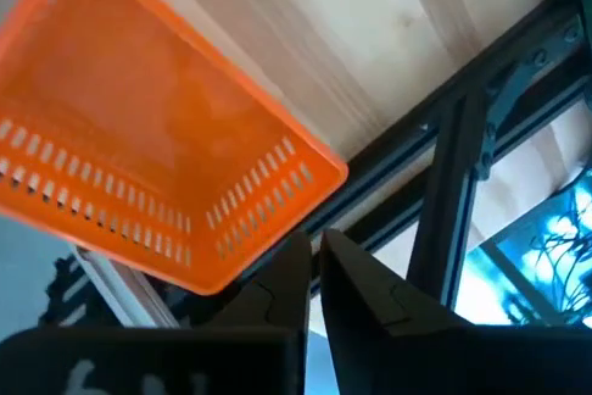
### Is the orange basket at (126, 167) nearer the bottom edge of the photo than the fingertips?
no

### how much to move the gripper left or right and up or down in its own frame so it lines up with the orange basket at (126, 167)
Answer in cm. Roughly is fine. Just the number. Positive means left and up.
[10, -2]

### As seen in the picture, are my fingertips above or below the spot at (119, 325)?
above

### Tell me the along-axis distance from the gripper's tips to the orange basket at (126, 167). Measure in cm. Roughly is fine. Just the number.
13

